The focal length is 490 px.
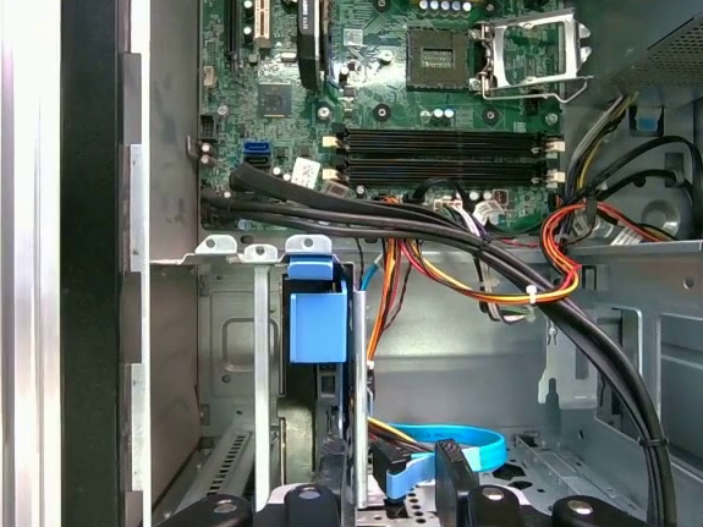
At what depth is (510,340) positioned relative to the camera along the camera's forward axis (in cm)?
34.6

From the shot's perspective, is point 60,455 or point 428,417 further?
point 428,417

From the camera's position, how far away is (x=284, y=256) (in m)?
0.184

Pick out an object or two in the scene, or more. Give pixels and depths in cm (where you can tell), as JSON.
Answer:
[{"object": "disk", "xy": [317, 324], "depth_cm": 18.2}, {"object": "circuit board", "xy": [440, 86], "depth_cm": 32.4}, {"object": "blue flat cable", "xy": [487, 451]}]

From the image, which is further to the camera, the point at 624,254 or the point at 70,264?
the point at 624,254

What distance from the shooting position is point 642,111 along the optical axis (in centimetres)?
34.2

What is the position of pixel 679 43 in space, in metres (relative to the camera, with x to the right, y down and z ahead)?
(0.172, -0.115, 0.245)

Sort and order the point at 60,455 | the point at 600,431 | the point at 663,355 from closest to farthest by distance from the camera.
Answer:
the point at 60,455, the point at 663,355, the point at 600,431

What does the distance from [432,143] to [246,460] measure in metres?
0.227

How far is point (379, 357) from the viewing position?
34.2 cm

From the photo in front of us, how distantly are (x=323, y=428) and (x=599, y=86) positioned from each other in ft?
0.906

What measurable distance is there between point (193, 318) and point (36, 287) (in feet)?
0.364

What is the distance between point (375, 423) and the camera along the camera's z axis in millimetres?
234

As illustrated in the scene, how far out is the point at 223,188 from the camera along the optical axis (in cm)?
31.8

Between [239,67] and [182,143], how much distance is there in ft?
0.226

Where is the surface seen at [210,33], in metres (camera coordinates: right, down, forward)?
(-0.093, -0.152, 0.321)

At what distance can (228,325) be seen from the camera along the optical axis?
0.334 meters

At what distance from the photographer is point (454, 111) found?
1.066ft
